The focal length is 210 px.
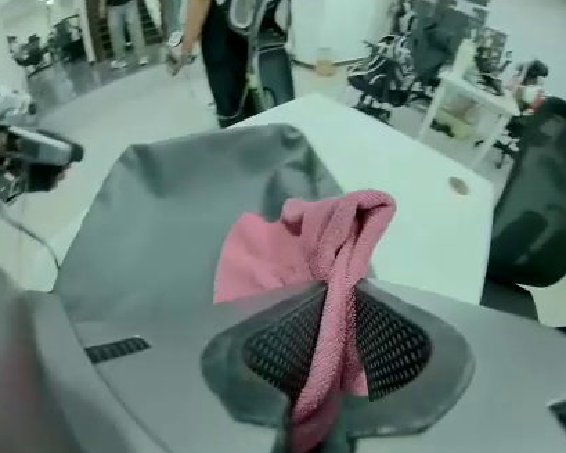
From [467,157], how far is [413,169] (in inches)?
82.34

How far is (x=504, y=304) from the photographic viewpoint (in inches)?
18.94

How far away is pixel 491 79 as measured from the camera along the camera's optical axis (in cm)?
69.0

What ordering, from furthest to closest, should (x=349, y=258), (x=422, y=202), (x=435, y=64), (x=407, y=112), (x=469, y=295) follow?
(x=407, y=112), (x=435, y=64), (x=422, y=202), (x=469, y=295), (x=349, y=258)

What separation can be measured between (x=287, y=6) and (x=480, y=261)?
1187 millimetres

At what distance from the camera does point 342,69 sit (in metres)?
2.78

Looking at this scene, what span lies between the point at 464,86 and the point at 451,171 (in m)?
1.16

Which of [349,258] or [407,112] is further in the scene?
[407,112]

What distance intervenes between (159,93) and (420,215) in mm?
3059

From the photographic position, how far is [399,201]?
34.3 cm

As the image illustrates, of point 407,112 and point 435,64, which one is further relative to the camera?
point 407,112

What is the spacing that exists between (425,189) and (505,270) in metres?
0.52

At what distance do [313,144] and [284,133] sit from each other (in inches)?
7.78

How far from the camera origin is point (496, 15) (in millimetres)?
1232

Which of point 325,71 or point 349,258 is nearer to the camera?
point 349,258

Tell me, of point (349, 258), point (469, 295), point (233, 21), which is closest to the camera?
point (349, 258)

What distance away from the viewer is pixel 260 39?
68.0 centimetres

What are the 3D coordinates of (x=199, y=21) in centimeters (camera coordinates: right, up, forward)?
(-41.1, 79.7, 62.2)

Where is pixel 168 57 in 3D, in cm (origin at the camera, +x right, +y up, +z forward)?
(-56.4, 69.2, 73.0)

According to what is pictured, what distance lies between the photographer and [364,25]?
8.019 feet

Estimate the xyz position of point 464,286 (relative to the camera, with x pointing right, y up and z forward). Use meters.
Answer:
(0.265, -0.108, 0.248)

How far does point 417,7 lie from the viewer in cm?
220.5

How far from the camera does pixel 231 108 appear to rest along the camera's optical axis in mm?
951
